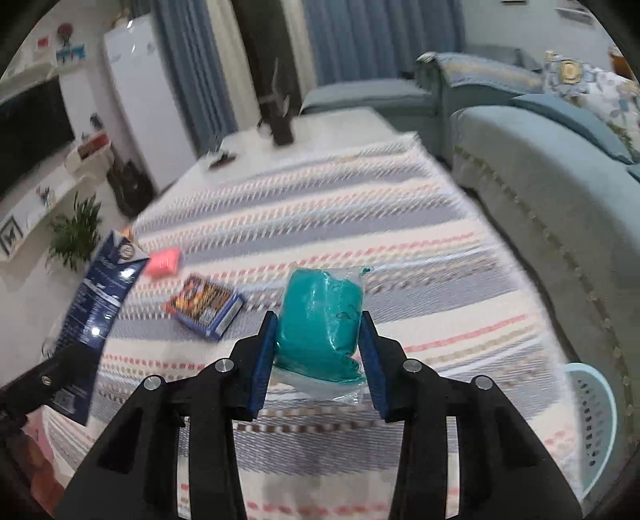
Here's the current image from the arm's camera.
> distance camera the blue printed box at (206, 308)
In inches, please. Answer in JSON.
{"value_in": 9.3}
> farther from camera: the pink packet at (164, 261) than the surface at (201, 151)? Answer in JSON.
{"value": false}
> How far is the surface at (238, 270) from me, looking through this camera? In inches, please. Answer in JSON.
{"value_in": 11.8}
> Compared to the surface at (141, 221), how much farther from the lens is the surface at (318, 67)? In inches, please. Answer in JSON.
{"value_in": 46.2}
